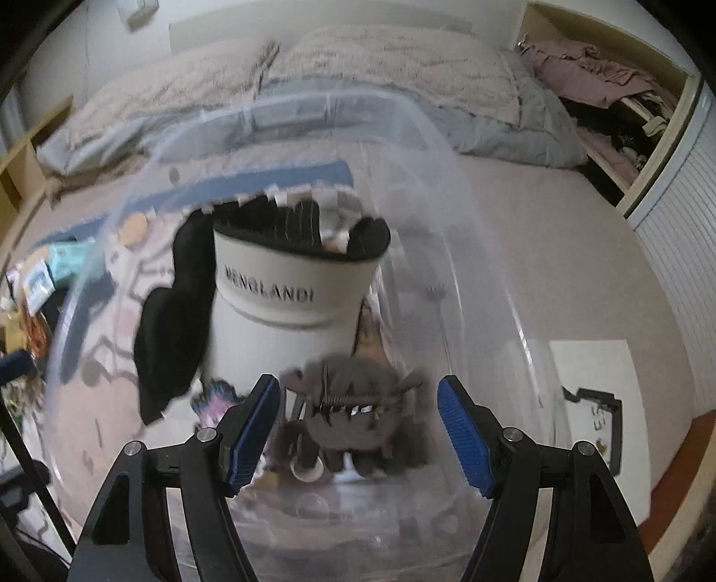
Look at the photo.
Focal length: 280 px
Give the 3D distance separating the spot at x=443, y=536 and the white visor located at x=286, y=286. In meters, please. Tell me briefly.
=> Around 0.280 m.
Give the 3D distance separating the spot at x=299, y=376 and the spot at x=551, y=294. In meters, please. Tell me briefly.
=> Around 0.436 m.
Give the 3D distance separating the spot at x=316, y=535 and the spot at x=446, y=488. In meters, please. Tell me briefly.
=> Around 0.141 m.
Give the 3D distance separating the spot at x=146, y=359 and the spot at x=563, y=368. In meters, please. Tell me briefly.
=> Around 0.429 m.
Which lies at a shorter distance from the camera: the spot at x=443, y=536 or the spot at x=551, y=294? Tell me briefly.
=> That would be the spot at x=443, y=536.
In this picture, how far from the camera is the white visor located at x=286, y=286, in meters? Tell me briefly.
=> About 0.191 m from the camera.
